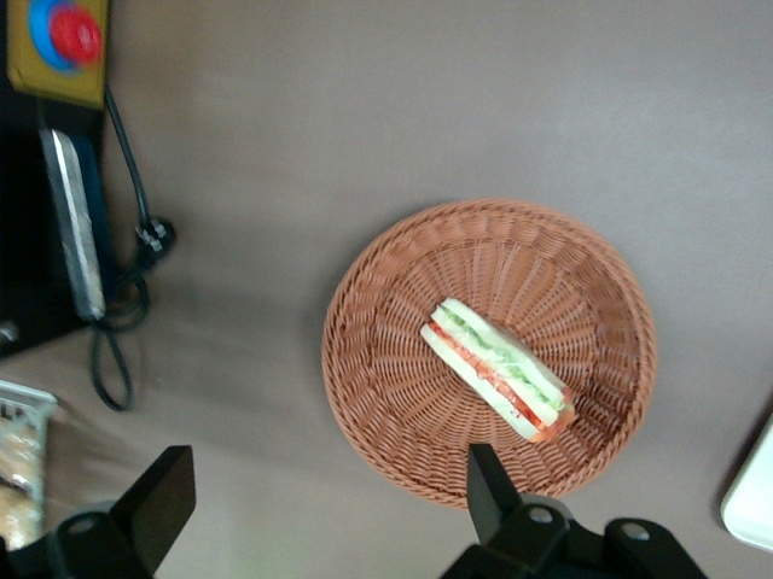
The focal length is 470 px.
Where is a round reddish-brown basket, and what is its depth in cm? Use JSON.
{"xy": [387, 410], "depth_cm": 48.0}
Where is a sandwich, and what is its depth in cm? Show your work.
Location: (498, 386)
Endpoints: (436, 306), (562, 430)
Span in the image = sqrt((562 - 436)**2 + (430 - 306)**2) = 177 px
Physical span ~ 15.0 cm
Depth = focal length * physical span / span in the image = 470 * 15.0 / 177 = 39.8 cm
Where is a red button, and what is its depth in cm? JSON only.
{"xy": [62, 50], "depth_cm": 37.4}
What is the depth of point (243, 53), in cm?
43.0
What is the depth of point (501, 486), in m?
0.121
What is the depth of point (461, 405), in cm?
46.4
